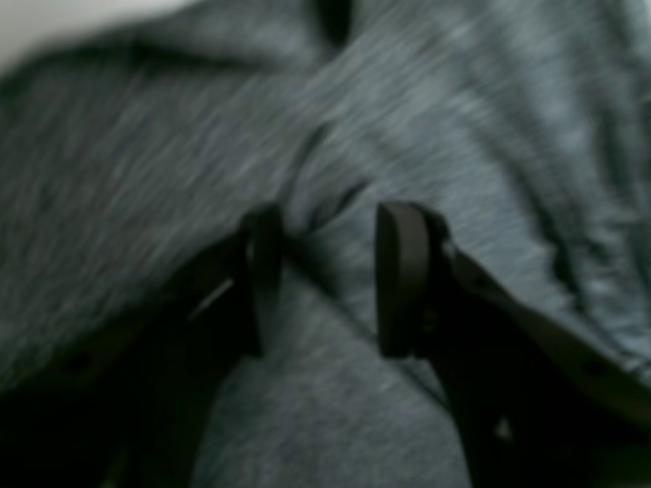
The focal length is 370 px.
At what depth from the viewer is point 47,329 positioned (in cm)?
11.0

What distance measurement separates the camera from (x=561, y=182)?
0.250m

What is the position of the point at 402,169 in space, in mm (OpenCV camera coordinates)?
(36, -35, 173)

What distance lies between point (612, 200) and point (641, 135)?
0.068 meters

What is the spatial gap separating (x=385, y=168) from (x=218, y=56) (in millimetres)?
81

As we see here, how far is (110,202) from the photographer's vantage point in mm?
115

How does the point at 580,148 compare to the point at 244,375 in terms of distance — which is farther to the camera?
the point at 580,148

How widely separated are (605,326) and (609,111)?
188mm

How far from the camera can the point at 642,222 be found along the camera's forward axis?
33.2 centimetres

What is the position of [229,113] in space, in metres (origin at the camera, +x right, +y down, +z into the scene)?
(-0.034, -0.046, 0.131)

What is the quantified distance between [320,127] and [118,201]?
0.079 meters

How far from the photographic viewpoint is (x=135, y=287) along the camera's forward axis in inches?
4.77

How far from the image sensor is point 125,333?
6.8 cm

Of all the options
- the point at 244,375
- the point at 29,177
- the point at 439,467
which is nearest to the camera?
the point at 29,177

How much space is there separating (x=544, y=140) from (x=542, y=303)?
0.116 metres

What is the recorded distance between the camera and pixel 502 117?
0.687ft

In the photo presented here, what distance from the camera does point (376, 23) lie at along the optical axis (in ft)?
0.515

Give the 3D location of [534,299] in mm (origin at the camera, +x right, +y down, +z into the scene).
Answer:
(150, 40, 259)

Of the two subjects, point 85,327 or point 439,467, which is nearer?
point 85,327

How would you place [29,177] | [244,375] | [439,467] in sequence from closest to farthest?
[29,177] < [244,375] < [439,467]

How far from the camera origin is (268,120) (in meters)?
0.138

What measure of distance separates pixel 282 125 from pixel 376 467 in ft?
0.589
